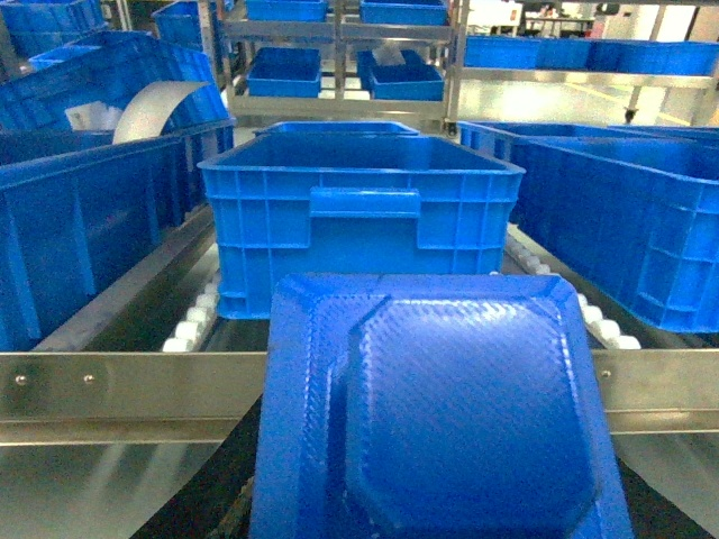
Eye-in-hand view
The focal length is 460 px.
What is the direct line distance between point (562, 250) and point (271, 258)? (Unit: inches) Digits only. 17.7
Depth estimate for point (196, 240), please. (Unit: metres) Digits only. 0.695
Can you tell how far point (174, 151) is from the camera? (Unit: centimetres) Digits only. 79.8
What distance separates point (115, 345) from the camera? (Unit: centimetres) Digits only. 44.4
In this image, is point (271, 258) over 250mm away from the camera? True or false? true
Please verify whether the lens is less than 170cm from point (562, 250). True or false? true
